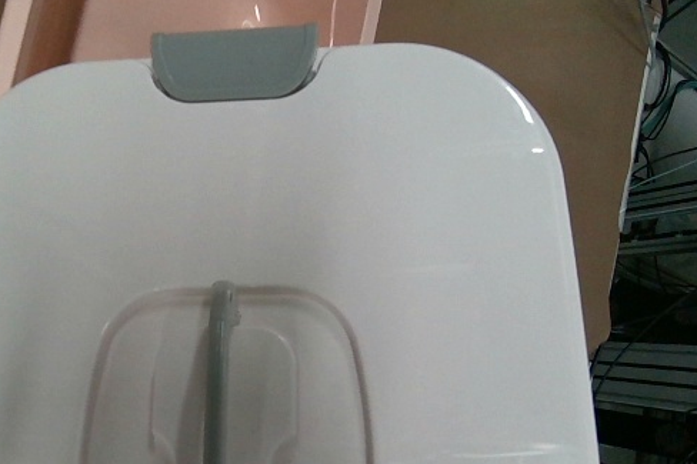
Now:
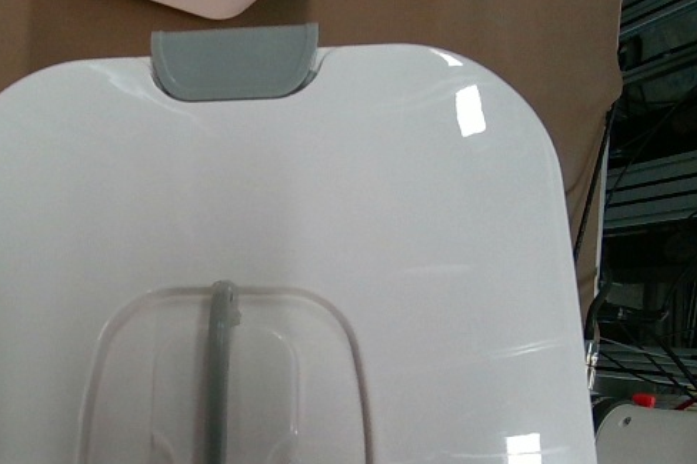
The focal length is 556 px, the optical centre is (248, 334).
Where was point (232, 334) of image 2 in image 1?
moved
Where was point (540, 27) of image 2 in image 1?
hidden
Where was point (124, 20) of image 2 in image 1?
hidden
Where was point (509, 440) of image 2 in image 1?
moved
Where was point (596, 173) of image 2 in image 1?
hidden
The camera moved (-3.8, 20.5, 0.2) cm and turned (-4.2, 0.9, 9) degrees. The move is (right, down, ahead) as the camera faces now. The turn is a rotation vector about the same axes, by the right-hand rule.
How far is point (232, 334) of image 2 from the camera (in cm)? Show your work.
In image 1: it moved, so can't triangulate
Depth by eye ~ 18.9 cm
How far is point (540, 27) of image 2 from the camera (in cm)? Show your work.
In image 1: hidden, so can't triangulate
Depth by eye ~ 69.0 cm
